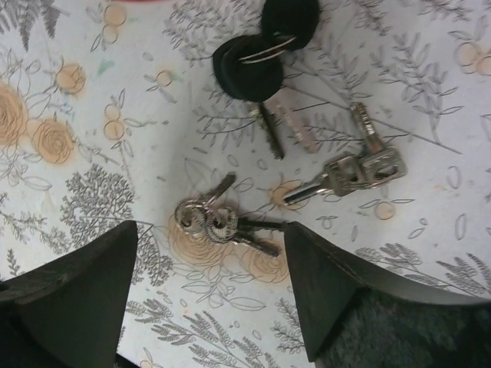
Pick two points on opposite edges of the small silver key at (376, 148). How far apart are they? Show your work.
Real span ~ 4.0 cm
Endpoints: (360, 103), (388, 181)
Span in the image = sqrt((388 - 360)**2 + (181 - 103)**2) = 83 px
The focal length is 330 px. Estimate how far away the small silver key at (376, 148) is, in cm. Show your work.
Depth = focal length * real span / span in the image = 330 * 4.0 / 83 = 15.9 cm
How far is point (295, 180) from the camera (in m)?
0.171
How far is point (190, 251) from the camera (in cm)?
19.5
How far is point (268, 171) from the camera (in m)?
0.174
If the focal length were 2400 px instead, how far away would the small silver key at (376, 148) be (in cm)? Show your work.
Depth = focal length * real span / span in the image = 2400 * 4.0 / 83 = 115.7 cm
